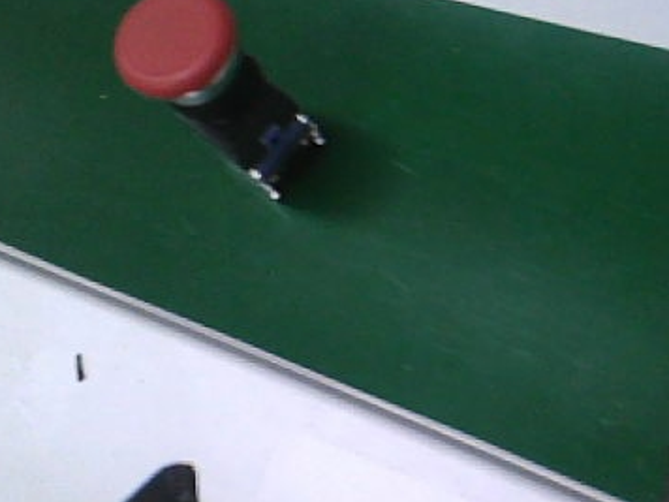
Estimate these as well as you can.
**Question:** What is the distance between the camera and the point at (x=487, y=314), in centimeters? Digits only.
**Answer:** 29.5

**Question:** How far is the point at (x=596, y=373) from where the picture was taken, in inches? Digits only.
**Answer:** 10.9

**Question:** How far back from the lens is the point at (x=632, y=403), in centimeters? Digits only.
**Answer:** 27.0

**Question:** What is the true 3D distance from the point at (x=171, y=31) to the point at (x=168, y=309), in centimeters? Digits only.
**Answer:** 11.2

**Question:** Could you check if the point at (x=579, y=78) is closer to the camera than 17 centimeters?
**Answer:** No.

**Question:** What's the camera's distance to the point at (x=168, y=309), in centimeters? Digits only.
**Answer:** 33.8

